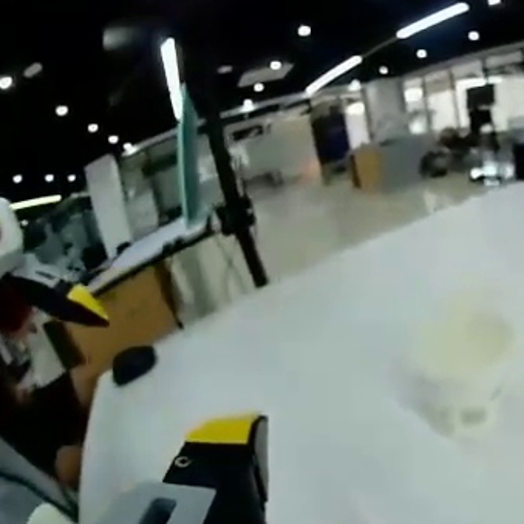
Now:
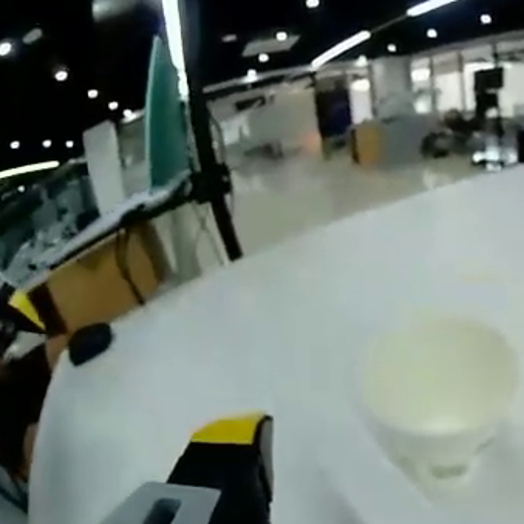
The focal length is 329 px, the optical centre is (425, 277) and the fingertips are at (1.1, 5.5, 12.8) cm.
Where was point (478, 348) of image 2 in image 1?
[487, 345]
